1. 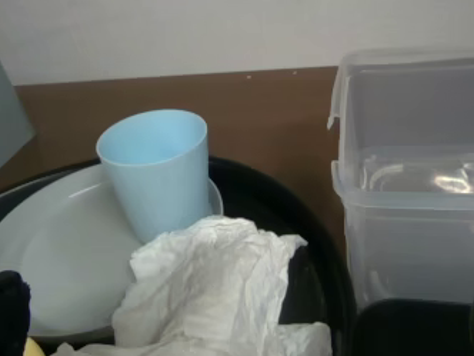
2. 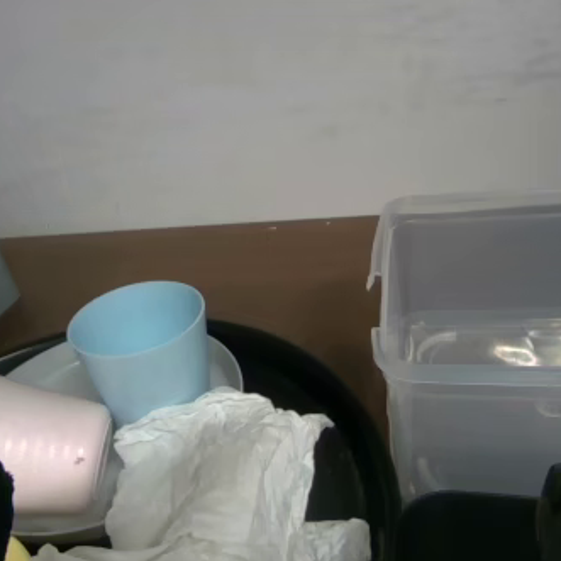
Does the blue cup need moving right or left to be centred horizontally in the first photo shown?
right
